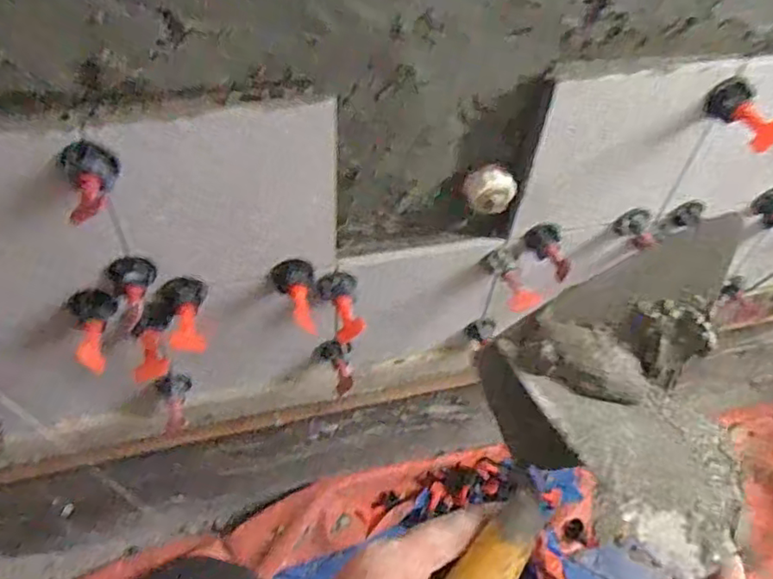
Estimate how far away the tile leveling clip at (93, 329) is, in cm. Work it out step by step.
Endpoints: (99, 288), (82, 365)
True span ~ 5.7 cm
Span in pixels = sqrt((99 - 82)**2 + (365 - 288)**2) = 79 px
Focal length ~ 590 px
Distance from the camera = focal length * true span / span in pixels = 590 * 5.7 / 79 = 42.6 cm
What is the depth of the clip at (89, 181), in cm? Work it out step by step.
Endpoints: (81, 138), (81, 223)
True span ~ 4.9 cm
Span in pixels = 223 - 138 = 85 px
Distance from the camera = focal length * true span / span in pixels = 590 * 4.9 / 85 = 34.0 cm
